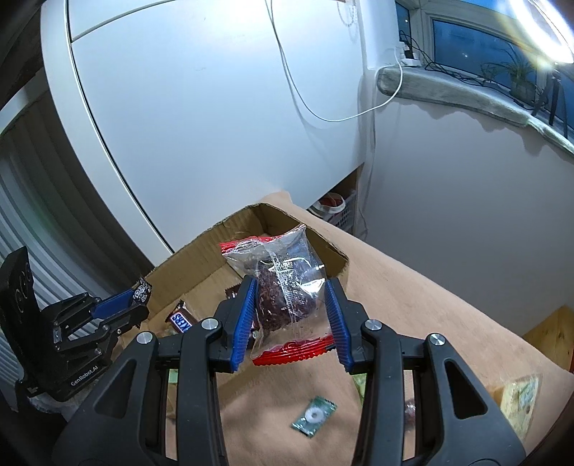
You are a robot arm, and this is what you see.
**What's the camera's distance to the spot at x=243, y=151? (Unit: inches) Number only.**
14.2

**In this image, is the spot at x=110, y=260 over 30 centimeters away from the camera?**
Yes

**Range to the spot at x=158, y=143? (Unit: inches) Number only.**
9.9

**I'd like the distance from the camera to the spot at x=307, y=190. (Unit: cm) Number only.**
54.6

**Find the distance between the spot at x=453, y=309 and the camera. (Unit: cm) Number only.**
20.6

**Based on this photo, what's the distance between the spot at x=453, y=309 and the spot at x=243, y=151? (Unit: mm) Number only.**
402

